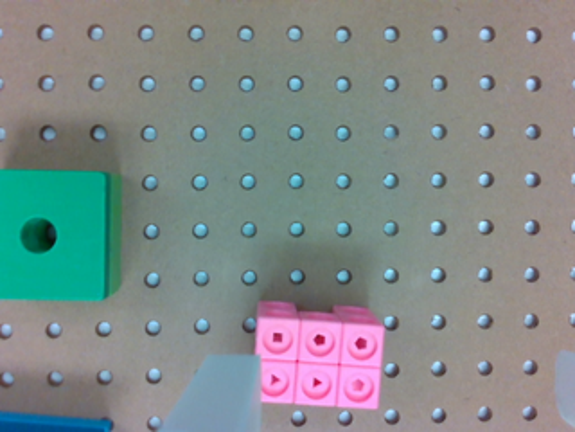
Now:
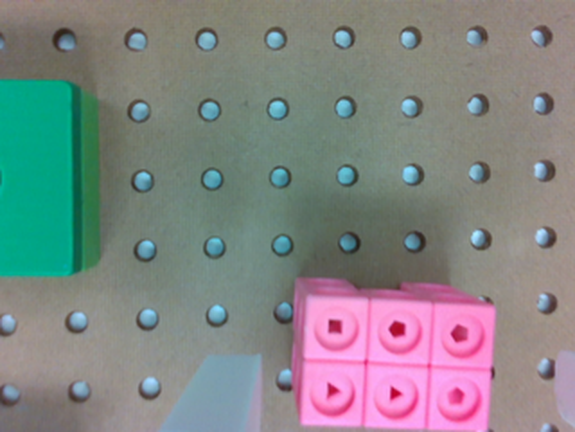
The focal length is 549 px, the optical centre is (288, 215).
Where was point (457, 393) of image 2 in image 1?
[359, 383]
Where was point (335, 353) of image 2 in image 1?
[276, 355]
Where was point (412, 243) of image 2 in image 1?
[342, 277]
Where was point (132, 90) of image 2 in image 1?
[145, 168]
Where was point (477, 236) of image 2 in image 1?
[389, 273]
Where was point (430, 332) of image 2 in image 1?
[340, 342]
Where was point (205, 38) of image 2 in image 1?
[198, 132]
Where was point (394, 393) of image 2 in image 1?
[316, 382]
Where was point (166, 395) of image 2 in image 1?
[165, 380]
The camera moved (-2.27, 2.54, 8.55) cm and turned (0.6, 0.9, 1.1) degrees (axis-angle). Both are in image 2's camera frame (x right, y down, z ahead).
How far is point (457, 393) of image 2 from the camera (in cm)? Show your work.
Same point in image 1: (359, 383)
Lens distortion: small
Corrected for the turn = (359, 383) rotated by (-0.6, -0.9, -1.1) degrees = (354, 388)
Parallax in x = 354 - 457 = -103 px
Pixels from centre = 354 - 288 = 66 px
Depth = (focal length × move right - pixels from centre × move ahead) / parallax = (549 × (-2.27) - 66 × 8.55) / (-103) = (-1246.23 - 564.3) / (-103) = -1810.53 / (-103) = 17.6 cm
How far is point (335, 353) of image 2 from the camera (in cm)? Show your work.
Same point in image 1: (276, 355)
Lens distortion: small
Corrected for the turn = (276, 355) rotated by (-0.6, -0.9, -1.1) degrees = (270, 361)
Parallax in x = 270 - 335 = -65 px
Pixels from centre = 270 - 288 = -18 px
Depth = (focal length × move right - pixels from centre × move ahead) / parallax = (549 × (-2.27) - (-18) × 8.55) / (-65) = (-1246.23 - (-153.9)) / (-65) = -1092.33 / (-65) = 16.8 cm
